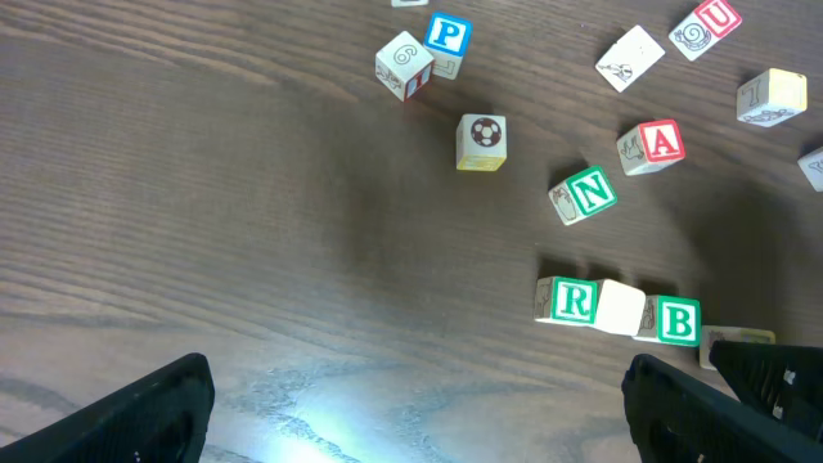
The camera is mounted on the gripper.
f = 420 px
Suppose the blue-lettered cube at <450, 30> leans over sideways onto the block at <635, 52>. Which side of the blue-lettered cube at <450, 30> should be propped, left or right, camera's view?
Right

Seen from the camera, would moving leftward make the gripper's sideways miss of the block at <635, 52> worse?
Yes

